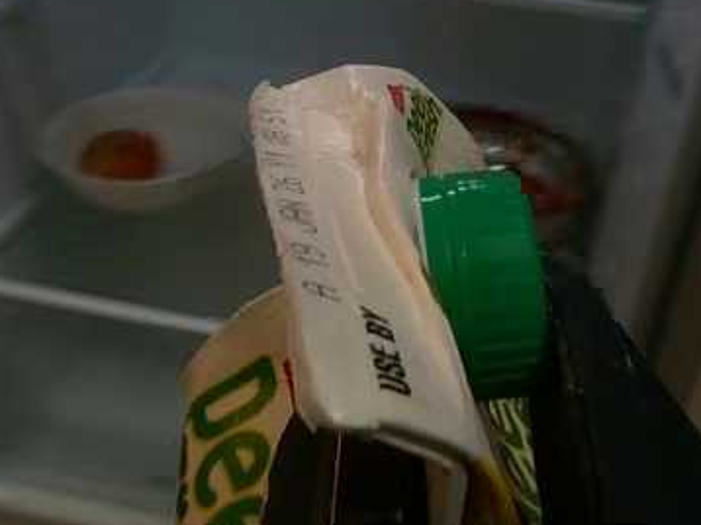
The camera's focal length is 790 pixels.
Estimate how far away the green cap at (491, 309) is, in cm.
8.9
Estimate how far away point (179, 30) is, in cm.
78.3
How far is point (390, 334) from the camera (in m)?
0.072
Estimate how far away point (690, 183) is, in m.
0.371
